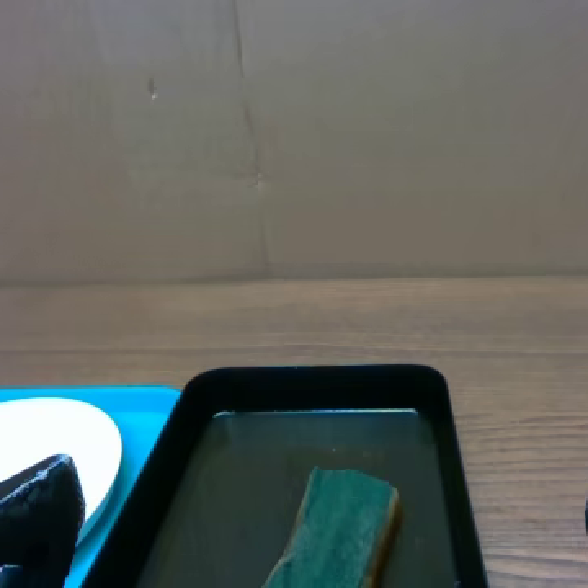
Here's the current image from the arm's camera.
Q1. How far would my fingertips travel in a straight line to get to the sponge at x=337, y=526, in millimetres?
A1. around 202mm

